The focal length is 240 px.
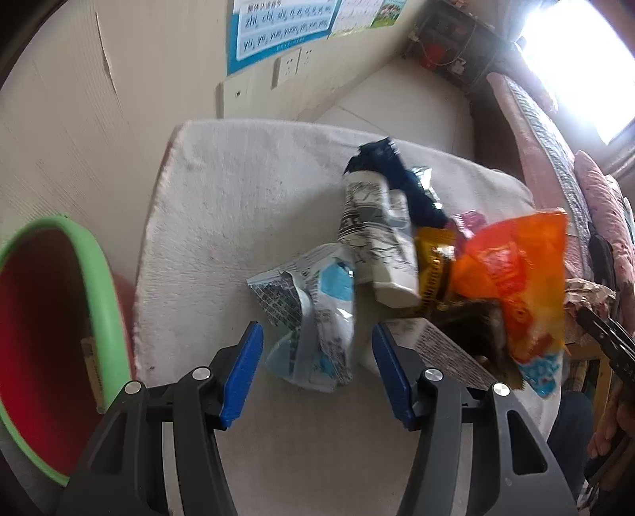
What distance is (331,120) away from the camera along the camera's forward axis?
854 mm

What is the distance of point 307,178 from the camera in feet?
0.644

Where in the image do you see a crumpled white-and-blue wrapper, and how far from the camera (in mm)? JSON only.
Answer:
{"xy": [314, 314], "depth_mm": 121}

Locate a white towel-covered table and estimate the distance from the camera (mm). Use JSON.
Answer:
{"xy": [222, 222], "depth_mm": 168}

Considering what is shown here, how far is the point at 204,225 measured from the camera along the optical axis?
0.536 ft

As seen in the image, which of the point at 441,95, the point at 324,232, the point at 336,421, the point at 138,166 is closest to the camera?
the point at 336,421

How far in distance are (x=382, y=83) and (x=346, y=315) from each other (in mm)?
1496

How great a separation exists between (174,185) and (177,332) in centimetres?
11.6

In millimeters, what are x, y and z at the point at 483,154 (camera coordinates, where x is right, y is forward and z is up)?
(801, 895, 548)

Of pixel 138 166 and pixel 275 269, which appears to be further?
pixel 138 166

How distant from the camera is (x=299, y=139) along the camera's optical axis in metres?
0.208

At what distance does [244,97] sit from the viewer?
0.387 meters

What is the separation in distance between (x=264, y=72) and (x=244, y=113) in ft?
0.332

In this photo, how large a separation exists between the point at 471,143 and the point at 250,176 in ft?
4.882

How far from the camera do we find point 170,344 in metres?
0.133

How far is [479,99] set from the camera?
1216mm

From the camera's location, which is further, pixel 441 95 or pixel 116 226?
pixel 441 95

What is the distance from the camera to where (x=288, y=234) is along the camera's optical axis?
178 millimetres

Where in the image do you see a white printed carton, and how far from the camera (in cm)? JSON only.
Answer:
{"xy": [377, 238], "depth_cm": 14.1}

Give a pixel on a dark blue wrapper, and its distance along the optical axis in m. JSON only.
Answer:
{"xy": [401, 179], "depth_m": 0.161}

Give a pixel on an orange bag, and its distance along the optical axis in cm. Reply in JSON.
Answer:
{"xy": [512, 278], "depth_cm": 11.3}

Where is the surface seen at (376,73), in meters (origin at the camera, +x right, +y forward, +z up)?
(0.356, 1.109, 1.183)
